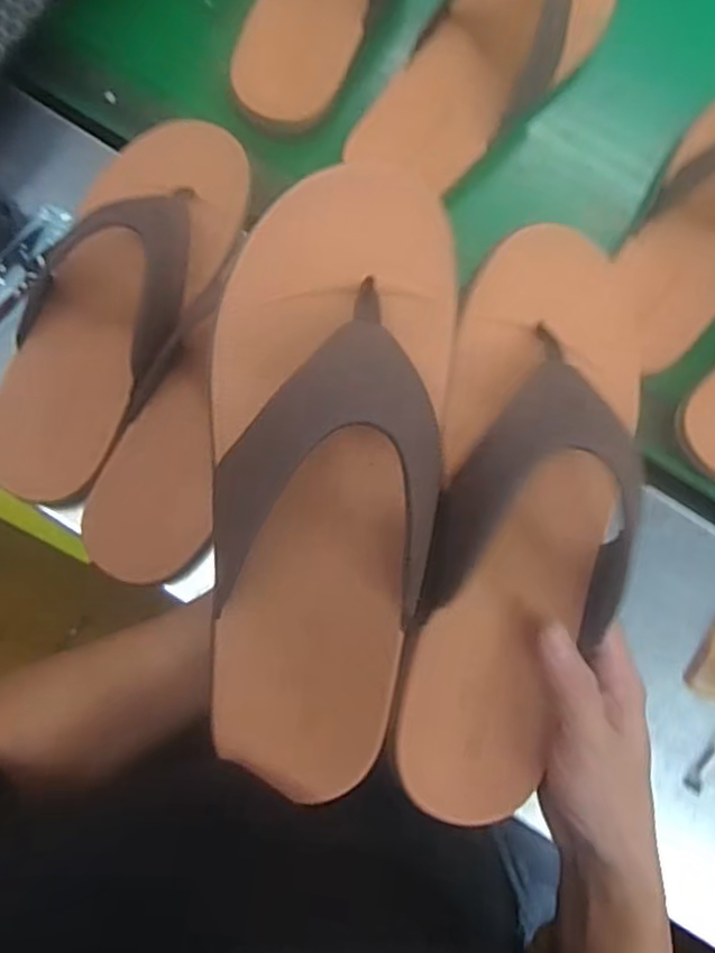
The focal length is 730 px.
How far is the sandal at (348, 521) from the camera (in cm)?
31.9
